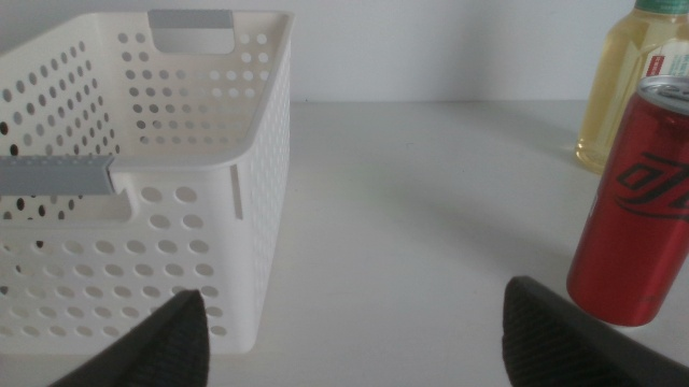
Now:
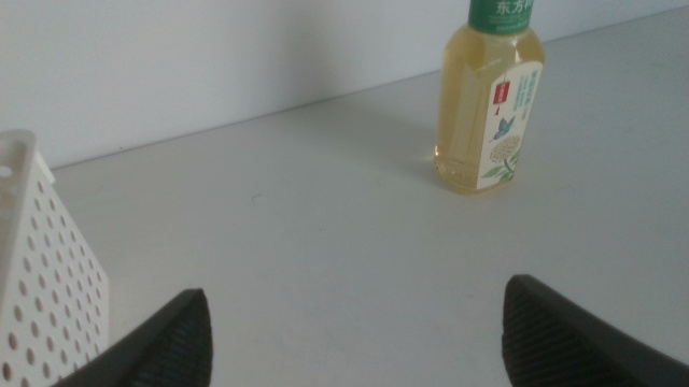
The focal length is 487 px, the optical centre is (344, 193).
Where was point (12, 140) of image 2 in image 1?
[279, 13]
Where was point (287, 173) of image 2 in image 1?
[439, 136]
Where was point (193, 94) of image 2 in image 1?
[375, 66]
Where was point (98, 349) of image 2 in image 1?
[281, 190]
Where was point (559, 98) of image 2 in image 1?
out of view
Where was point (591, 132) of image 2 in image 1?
out of view
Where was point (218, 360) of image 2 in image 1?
[367, 223]
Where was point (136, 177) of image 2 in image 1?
[315, 118]
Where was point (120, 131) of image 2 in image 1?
[311, 84]
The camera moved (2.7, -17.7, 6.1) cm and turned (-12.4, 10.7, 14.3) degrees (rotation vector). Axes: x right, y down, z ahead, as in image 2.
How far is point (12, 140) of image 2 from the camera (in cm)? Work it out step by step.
Match in image 1: (279, 13)
Lens distortion: small
Without the rotation = (279, 13) rotated by (12.4, -10.7, -14.3) degrees = (105, -94)
Parallax in y = -94 - 140 = -234 px
Pixels from centre = -94 - 193 = -287 px
Depth = (focal length * move down - pixels from centre * move ahead) / parallax = (487 * (-17.7) - (-287) * 6.1) / (-234) = (-8619.9 - (-1750.7)) / (-234) = -6869.2 / (-234) = 29.4 cm
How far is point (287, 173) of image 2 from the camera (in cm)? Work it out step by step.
Match in image 1: (439, 136)
Lens distortion: small
Without the rotation = (439, 136) rotated by (12.4, -10.7, -14.3) degrees = (319, 16)
Parallax in y = 16 - 173 = -157 px
Pixels from centre = 16 - 193 = -177 px
Depth = (focal length * move down - pixels from centre * move ahead) / parallax = (487 * (-17.7) - (-177) * 6.1) / (-157) = (-8619.9 - (-1079.7)) / (-157) = -7540.2 / (-157) = 48.0 cm
